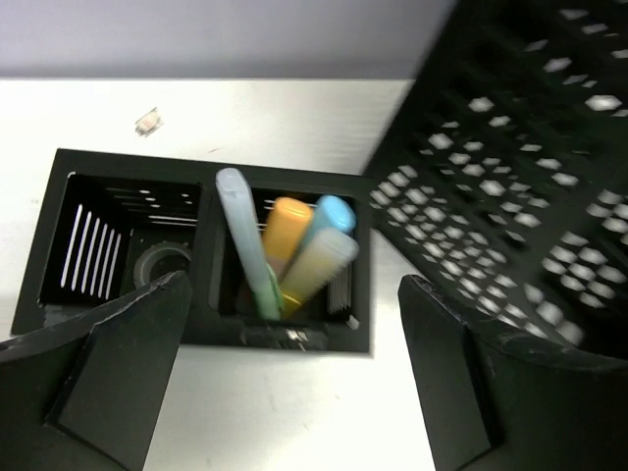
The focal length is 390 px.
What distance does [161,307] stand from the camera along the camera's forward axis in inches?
4.86

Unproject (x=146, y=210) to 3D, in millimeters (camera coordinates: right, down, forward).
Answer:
(-116, -21, 277)

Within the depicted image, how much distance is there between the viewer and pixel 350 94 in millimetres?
408

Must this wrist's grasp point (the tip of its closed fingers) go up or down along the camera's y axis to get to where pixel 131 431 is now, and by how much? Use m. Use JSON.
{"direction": "down", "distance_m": 0.035}

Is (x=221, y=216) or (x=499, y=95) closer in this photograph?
(x=499, y=95)

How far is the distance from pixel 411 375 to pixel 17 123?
0.433 meters

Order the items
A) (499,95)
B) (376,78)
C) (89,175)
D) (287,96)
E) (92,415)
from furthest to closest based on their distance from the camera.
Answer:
(376,78)
(287,96)
(89,175)
(499,95)
(92,415)

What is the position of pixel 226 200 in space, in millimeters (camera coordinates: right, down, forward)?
(-41, -20, 196)

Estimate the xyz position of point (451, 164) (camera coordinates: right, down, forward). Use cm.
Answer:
(8.7, -4.5, 23.0)

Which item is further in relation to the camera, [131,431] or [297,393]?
[297,393]

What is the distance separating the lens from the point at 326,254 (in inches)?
8.82

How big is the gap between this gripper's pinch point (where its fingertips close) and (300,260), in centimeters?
8.7

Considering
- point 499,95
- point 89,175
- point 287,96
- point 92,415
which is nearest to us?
point 92,415

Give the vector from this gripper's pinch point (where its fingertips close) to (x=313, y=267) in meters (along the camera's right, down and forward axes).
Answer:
(0.009, 0.000, 0.082)

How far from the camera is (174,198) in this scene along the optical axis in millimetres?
250

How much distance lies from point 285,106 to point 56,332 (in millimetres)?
347

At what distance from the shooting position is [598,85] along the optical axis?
142 millimetres

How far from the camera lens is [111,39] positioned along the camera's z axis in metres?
0.348

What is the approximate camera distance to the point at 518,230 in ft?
0.736

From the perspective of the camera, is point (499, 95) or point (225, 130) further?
point (225, 130)

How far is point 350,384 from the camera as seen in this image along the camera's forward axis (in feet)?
1.069

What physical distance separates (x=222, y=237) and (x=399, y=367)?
0.206 metres

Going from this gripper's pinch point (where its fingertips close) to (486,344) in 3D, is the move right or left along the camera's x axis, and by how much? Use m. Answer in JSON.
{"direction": "right", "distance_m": 0.043}

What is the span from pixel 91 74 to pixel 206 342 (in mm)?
330

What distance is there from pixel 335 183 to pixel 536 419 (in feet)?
0.601

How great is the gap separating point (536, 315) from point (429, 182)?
0.122 meters

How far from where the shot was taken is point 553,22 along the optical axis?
0.137m
